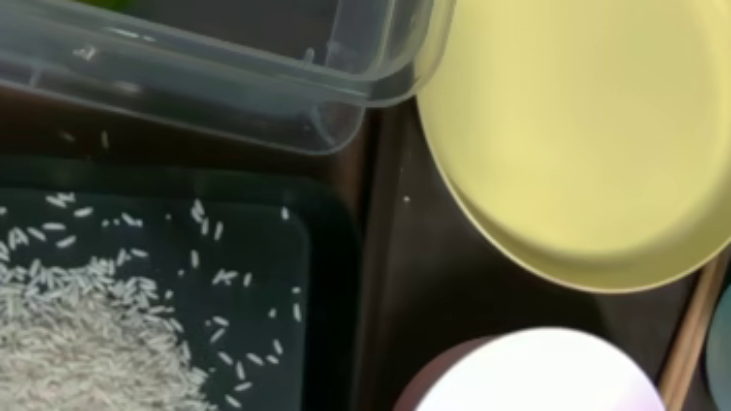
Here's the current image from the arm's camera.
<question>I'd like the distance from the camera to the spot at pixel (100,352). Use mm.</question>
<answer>240 mm</answer>
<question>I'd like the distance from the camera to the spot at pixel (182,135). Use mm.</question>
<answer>255 mm</answer>
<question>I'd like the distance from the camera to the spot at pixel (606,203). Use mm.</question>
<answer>306 mm</answer>
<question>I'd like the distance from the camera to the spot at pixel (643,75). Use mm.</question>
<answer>312 mm</answer>
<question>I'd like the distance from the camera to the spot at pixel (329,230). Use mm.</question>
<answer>266 mm</answer>
